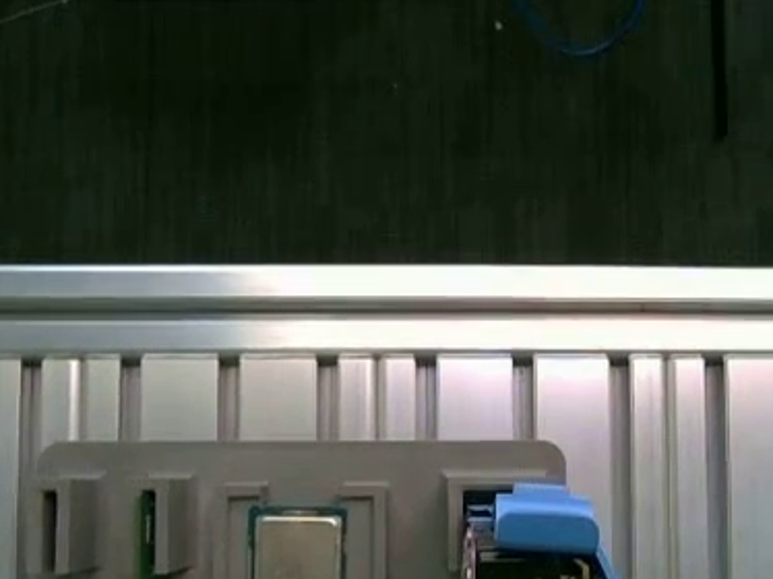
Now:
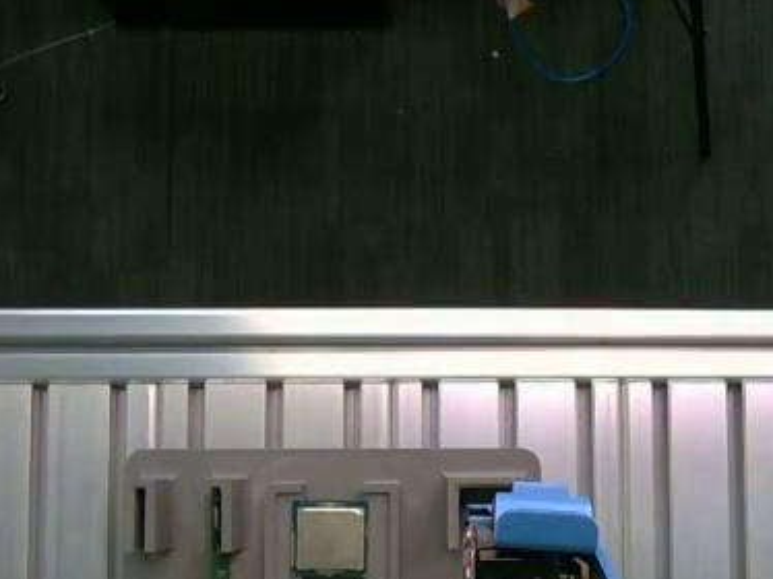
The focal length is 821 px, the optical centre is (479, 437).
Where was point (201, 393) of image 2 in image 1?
[136, 372]
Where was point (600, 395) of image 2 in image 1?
[640, 375]
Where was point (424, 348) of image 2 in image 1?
[419, 315]
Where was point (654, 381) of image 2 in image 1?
[706, 356]
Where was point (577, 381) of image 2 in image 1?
[611, 357]
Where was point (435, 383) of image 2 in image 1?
[432, 359]
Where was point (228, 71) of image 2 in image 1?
[211, 42]
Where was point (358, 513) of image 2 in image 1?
[334, 524]
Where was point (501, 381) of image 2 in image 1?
[515, 357]
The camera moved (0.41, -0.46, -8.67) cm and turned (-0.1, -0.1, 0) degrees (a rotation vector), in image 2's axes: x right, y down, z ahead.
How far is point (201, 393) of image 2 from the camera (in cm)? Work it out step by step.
Match in image 1: (136, 372)
Lens distortion: small
Without the rotation = (136, 372) rotated by (0.1, 0.1, 0) degrees = (138, 371)
Shift in x = 138 - 201 = -63 px
Pixels from centre = 138 - 479 = -341 px
Depth = (focal length * move right - pixels from centre * move ahead) / shift = (821 * 0.41 - (-341) * (-8.67)) / (-63) = (336.61 - 2956.47) / (-63) = -2619.86 / (-63) = 41.6 cm
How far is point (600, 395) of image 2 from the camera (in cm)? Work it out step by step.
Match in image 1: (640, 375)
Lens distortion: small
Without the rotation = (640, 375) rotated by (0.1, 0.1, 0) degrees = (642, 374)
Shift in x = 642 - 600 = 42 px
Pixels from centre = 642 - 479 = 163 px
Depth = (focal length * move right - pixels from centre * move ahead) / shift = (821 * 0.41 - 163 * (-8.67)) / 42 = (336.61 - (-1413.21)) / 42 = 1749.82 / 42 = 41.7 cm
